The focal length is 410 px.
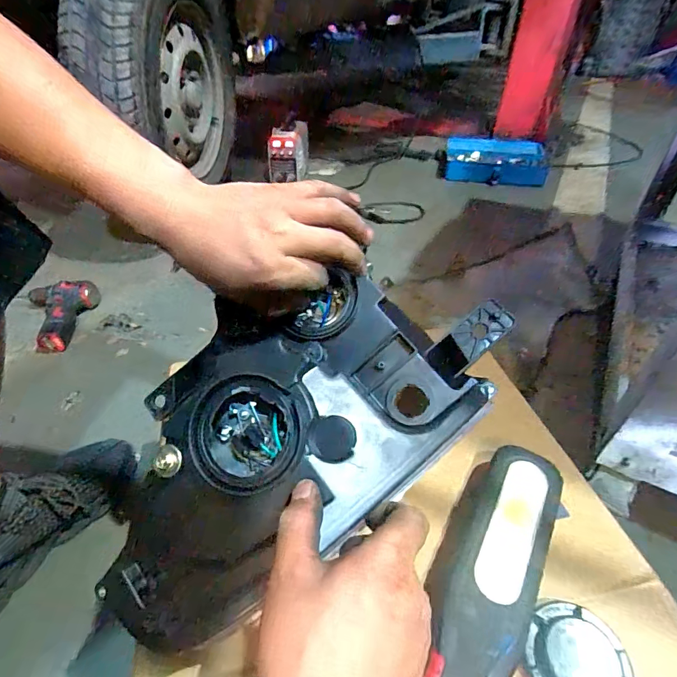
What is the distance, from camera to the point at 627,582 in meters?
0.330

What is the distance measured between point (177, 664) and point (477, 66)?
2.146 meters

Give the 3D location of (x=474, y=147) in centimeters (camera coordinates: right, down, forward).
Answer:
(52.4, -74.4, 164.2)

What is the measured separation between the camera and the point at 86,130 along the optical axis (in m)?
0.259

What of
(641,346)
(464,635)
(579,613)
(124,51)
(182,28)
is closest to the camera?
(464,635)

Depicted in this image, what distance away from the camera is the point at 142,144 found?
0.285 meters

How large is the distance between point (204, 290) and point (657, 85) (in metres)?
2.548

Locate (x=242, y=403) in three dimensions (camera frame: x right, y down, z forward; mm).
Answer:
(-73, 50, 305)

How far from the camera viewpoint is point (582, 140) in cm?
183.6

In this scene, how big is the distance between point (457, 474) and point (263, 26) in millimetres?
1488

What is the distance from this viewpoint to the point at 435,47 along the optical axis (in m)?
1.766

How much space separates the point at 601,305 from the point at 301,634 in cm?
95.5

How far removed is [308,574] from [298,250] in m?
0.200

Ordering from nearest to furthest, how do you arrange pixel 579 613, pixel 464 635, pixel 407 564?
pixel 407 564 → pixel 464 635 → pixel 579 613

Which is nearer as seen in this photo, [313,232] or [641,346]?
[313,232]

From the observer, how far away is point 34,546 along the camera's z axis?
471 mm

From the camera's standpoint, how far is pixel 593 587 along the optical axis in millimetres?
328

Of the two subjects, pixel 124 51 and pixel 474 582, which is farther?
pixel 124 51

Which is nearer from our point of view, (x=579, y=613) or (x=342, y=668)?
(x=342, y=668)

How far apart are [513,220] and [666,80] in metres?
1.514

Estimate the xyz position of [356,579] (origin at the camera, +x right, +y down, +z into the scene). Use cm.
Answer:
(0.8, 11.8, 19.9)

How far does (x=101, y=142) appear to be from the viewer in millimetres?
263

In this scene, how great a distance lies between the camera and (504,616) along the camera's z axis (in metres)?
0.289
